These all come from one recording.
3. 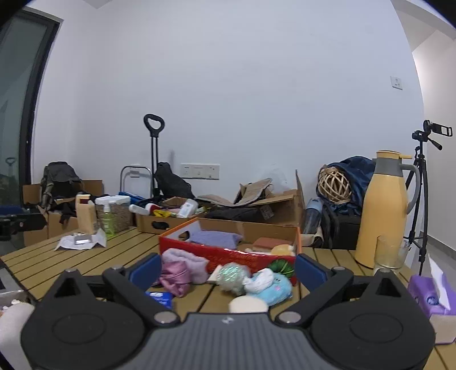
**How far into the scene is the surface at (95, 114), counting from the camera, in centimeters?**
140.3

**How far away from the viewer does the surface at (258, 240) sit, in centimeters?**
59.2

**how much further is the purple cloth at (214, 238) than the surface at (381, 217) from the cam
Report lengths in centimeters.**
17.8

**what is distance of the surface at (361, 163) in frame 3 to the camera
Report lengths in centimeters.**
89.0

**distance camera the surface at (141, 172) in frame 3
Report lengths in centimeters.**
138.3

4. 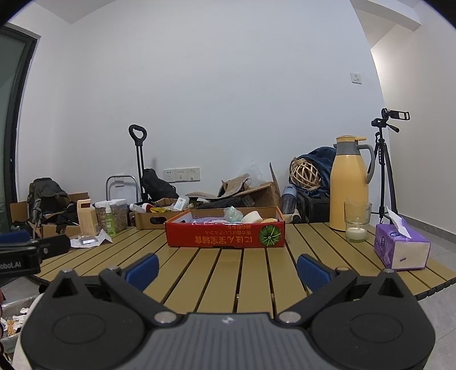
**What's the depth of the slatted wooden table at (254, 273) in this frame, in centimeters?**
40.6

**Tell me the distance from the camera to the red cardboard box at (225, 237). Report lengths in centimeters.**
55.1

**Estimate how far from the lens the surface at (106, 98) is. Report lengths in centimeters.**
133.7

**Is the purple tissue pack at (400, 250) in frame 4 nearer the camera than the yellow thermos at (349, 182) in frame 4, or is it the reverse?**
purple tissue pack

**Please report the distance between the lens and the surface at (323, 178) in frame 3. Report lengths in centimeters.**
100.3

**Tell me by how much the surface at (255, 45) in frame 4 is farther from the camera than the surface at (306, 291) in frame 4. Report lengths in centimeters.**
85.6

